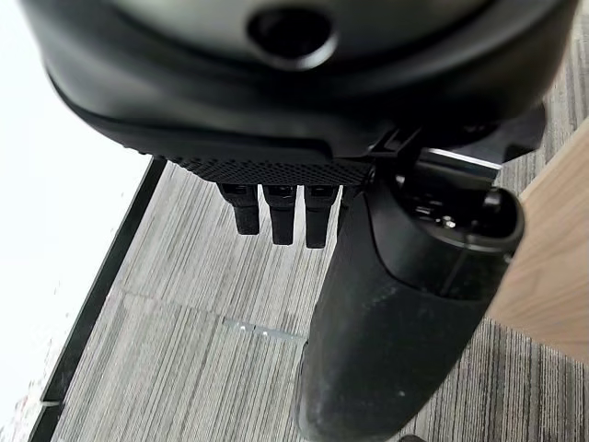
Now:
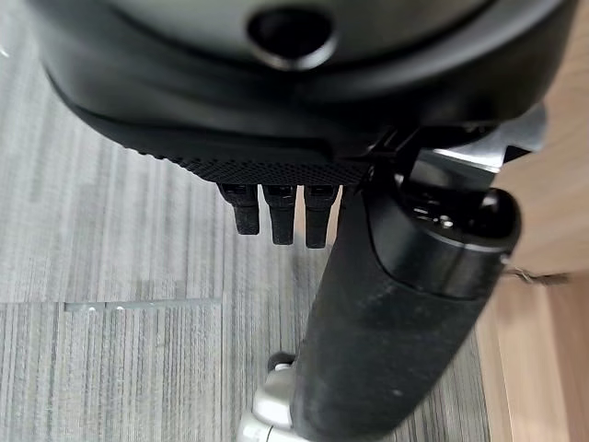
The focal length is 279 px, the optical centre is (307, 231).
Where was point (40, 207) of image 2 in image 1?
[224, 231]
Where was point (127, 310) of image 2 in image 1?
[271, 338]
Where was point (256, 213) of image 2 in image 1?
on the gripper
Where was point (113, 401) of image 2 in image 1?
[240, 422]
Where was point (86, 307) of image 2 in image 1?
[239, 325]
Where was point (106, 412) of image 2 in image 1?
[232, 432]
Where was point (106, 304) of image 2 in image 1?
[255, 327]
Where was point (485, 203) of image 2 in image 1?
on the gripper
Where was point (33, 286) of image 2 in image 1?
[204, 296]
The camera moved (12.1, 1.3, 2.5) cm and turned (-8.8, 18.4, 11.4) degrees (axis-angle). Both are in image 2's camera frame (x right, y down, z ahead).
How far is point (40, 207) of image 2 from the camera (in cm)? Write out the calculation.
In image 1: (224, 231)
Lens distortion: small
Without the rotation = (224, 231) rotated by (8.8, -18.4, -11.4) degrees = (109, 214)
Disparity in x = 109 - 40 = 69 px
Pixels from centre = 109 - 307 = -198 px
Depth = (focal length · move right - pixels from centre · move ahead) / disparity = (279 · 12.1 - (-198) · 2.5) / 69 = (3375.9 - (-495)) / 69 = 3870.9 / 69 = 56.1 cm
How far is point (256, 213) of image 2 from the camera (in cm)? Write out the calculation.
In image 1: it moves with the camera, so can't triangulate
Depth ≈ 15.4 cm
